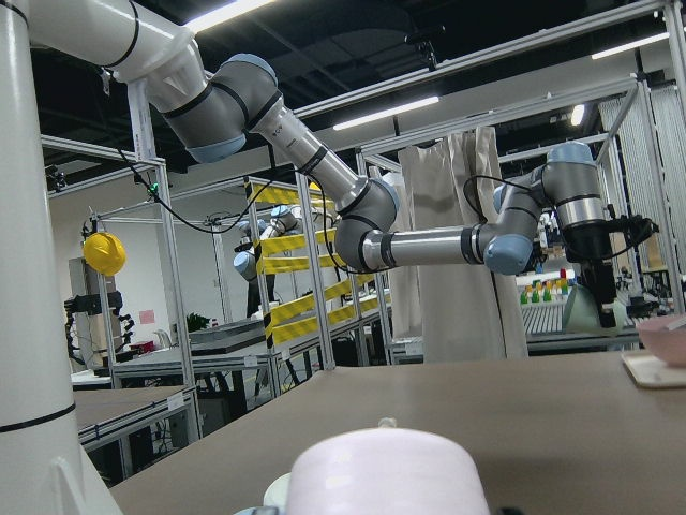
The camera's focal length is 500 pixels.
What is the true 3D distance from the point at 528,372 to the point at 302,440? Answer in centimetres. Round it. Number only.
64
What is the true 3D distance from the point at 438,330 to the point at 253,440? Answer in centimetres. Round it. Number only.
125
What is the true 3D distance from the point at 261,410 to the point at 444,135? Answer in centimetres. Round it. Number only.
139
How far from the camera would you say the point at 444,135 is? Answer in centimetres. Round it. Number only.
213
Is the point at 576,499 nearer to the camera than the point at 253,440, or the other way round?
point at 576,499
